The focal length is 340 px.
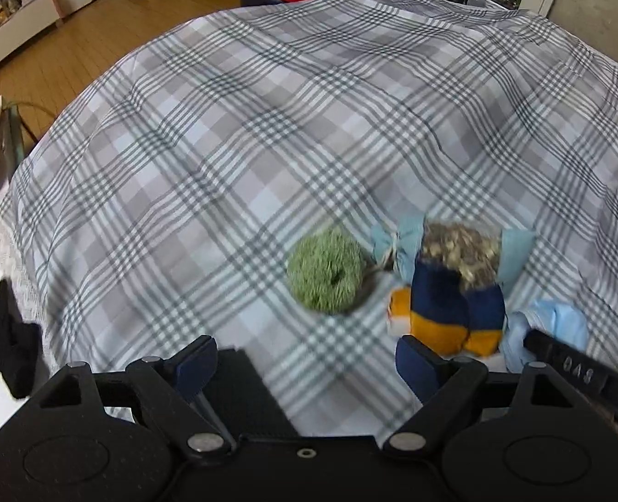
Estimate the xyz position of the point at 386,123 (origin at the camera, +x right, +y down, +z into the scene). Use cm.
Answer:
(7.5, -12.4, 31.1)

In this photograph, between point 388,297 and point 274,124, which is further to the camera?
point 274,124

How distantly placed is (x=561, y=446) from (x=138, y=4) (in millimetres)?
2236

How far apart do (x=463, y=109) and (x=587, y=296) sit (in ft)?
0.755

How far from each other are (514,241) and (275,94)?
27.3 centimetres

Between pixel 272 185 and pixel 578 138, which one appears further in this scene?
pixel 578 138

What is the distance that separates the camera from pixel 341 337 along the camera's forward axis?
0.841ft

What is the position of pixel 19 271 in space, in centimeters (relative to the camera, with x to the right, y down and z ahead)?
(-42.1, 2.6, 36.5)

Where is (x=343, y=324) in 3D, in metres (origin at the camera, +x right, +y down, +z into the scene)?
(0.027, 0.056, 0.261)

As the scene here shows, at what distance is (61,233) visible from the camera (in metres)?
0.284

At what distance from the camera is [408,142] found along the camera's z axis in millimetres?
305

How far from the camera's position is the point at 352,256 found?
239 mm

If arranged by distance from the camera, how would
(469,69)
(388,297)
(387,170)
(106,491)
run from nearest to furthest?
(106,491)
(388,297)
(387,170)
(469,69)

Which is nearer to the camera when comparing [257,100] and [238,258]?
[238,258]

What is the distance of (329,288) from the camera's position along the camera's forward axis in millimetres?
229

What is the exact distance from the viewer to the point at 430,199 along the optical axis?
310 mm

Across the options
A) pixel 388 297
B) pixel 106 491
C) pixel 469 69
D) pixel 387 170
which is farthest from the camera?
pixel 469 69

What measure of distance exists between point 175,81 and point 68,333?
1.013ft

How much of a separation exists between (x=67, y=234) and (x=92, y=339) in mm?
113

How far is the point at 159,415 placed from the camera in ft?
0.220

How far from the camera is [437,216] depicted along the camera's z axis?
302 mm

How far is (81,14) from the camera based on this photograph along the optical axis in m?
1.450

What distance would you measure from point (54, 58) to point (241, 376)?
198.6cm
